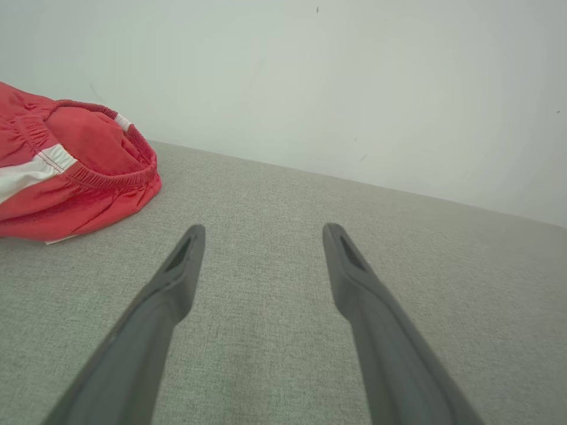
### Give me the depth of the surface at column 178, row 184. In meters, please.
0.338 m

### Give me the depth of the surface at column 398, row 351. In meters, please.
0.064 m

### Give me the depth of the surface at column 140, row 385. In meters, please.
0.058 m

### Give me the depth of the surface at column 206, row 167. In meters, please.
0.402 m

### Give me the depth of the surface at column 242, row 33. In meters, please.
0.533 m

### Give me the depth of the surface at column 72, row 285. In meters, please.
0.194 m

